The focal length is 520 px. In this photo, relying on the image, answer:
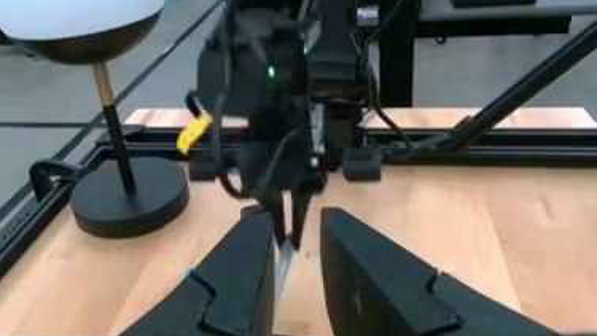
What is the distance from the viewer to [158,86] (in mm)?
3318

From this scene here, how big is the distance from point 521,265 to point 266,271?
1.758ft

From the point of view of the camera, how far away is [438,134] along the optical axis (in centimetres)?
74.2

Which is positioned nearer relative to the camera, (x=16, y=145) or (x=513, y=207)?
(x=513, y=207)

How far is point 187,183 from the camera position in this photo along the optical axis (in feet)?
2.218

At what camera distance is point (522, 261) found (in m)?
0.561

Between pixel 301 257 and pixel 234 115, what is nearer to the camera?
pixel 234 115

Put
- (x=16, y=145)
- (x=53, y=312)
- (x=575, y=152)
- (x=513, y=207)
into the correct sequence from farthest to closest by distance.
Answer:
(x=16, y=145) > (x=575, y=152) > (x=513, y=207) > (x=53, y=312)

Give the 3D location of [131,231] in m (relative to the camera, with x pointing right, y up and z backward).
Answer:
(-0.204, -0.077, -0.614)

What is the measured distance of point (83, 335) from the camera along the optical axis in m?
0.491

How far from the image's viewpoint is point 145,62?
12.188 ft

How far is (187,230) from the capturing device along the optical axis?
629 millimetres

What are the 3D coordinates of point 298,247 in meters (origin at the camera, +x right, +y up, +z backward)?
(-0.002, -0.082, -0.545)

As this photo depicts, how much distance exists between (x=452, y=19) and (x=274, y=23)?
817 mm

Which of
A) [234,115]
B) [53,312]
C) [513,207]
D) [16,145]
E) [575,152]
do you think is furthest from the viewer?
[16,145]

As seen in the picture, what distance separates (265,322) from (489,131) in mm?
739

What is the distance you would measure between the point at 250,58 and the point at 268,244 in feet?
1.028

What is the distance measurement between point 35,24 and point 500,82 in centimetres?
286.6

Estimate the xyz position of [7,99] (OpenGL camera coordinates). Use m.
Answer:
(-2.029, 0.471, -3.362)

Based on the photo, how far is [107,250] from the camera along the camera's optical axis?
1.960ft

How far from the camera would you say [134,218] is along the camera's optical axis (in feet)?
1.999

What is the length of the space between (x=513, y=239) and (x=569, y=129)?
258 millimetres
